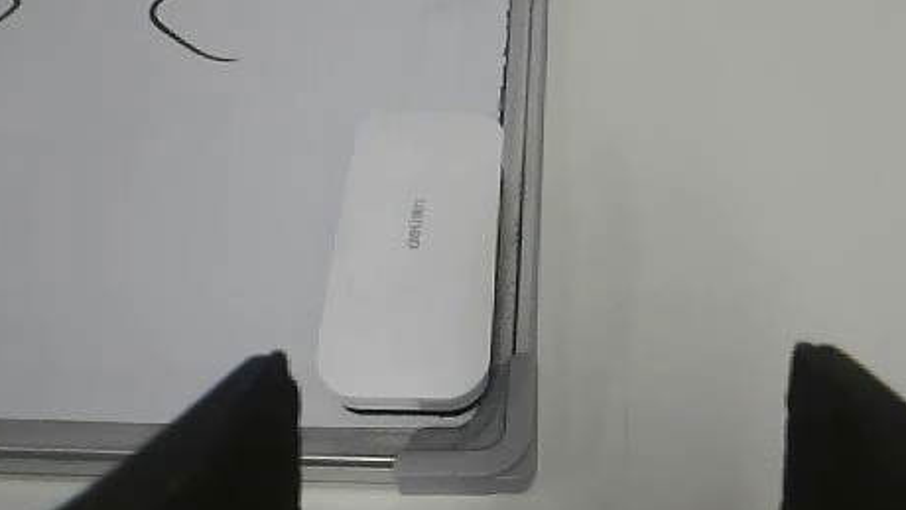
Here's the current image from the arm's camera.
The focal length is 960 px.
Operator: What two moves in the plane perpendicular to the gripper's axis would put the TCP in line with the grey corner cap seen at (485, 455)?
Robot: Move 16 mm left and 139 mm down.
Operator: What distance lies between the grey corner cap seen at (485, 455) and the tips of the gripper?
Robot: 218 mm away.
